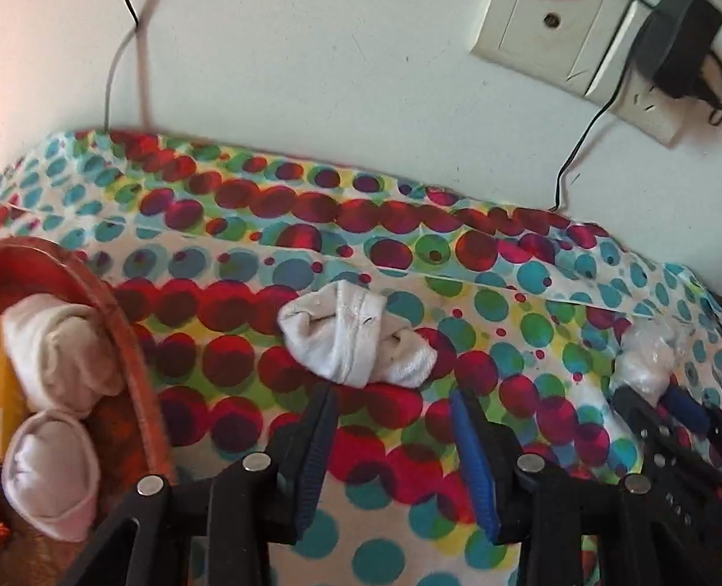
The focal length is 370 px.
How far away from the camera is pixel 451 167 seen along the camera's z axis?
271mm

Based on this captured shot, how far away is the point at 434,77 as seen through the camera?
0.212 m

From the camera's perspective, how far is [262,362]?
0.184 meters

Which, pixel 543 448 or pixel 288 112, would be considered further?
pixel 288 112

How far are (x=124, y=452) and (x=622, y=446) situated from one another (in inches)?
11.37

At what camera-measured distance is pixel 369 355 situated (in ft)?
0.531

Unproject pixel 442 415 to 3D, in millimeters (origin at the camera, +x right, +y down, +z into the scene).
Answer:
(42, 65, 181)

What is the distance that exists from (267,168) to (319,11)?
0.416ft

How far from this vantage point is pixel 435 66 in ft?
0.676

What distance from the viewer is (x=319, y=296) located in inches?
7.07

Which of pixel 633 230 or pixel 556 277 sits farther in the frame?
pixel 633 230

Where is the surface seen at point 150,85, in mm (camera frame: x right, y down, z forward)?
(-186, -177, 240)

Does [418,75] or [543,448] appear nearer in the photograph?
[543,448]

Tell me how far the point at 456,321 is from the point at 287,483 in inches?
6.40

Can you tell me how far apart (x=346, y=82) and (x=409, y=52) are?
0.050 meters

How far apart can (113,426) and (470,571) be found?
0.194m

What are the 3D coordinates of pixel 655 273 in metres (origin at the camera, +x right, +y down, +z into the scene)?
(0.280, -0.019, 0.267)

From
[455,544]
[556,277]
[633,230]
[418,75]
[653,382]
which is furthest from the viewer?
[633,230]

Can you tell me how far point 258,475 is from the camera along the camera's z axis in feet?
0.237

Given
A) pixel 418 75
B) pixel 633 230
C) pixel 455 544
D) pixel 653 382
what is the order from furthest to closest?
1. pixel 633 230
2. pixel 418 75
3. pixel 653 382
4. pixel 455 544

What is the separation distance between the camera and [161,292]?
0.199 metres

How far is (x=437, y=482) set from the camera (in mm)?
161

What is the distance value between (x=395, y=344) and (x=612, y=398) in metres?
0.154
